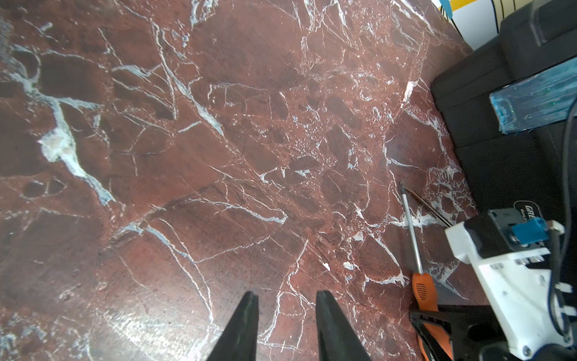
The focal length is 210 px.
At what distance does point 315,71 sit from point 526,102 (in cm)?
21.4

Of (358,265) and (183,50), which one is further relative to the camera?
(358,265)

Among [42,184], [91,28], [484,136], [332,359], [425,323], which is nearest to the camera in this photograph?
[332,359]

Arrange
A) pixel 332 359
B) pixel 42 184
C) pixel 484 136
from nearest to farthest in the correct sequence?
pixel 332 359, pixel 42 184, pixel 484 136

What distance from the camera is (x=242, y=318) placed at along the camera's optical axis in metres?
0.076

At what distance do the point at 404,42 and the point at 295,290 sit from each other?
340 millimetres

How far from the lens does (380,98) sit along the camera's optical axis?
10.84 inches

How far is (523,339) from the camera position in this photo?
145 millimetres

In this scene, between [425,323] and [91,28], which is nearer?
[91,28]

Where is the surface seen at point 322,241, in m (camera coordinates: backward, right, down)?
(-0.225, 0.035, 0.060)

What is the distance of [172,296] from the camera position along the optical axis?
0.175m

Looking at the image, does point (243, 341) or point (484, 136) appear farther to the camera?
point (484, 136)

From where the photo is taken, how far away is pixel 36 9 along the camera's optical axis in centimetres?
16.7

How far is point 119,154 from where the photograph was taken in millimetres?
175

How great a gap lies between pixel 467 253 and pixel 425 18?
32.9cm

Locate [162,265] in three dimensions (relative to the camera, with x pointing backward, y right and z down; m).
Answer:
(-0.176, -0.104, 0.066)

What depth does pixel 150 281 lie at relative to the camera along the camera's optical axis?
17.2cm

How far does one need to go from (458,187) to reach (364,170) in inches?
6.24

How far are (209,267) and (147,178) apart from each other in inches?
3.47

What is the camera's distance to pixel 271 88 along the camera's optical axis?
0.227m

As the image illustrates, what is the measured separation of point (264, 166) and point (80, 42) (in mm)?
182

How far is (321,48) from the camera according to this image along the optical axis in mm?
255

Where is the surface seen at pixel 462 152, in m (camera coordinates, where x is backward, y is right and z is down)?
(-0.296, 0.240, -0.037)
